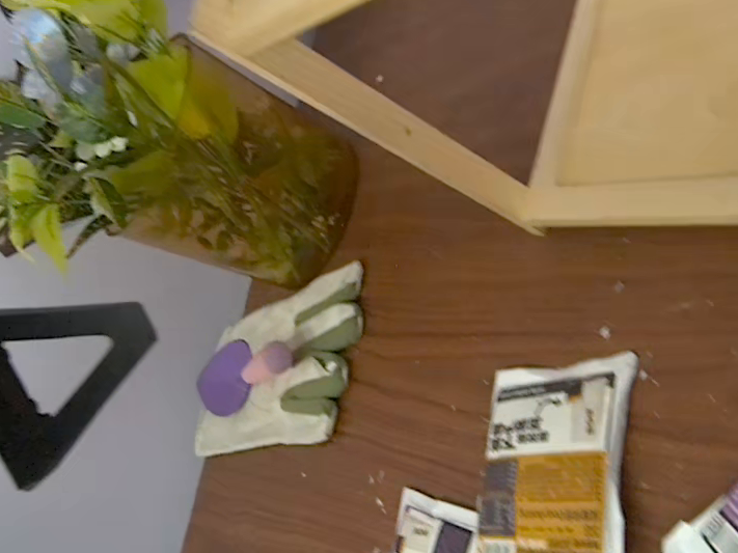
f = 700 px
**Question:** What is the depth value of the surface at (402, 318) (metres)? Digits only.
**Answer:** 0.516

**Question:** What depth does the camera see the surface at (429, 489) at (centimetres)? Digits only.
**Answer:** 43.9

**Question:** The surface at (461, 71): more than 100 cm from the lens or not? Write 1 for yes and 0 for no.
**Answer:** 0

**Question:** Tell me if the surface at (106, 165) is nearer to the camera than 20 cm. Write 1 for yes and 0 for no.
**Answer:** 0

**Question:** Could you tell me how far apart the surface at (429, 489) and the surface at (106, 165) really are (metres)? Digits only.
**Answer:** 0.330

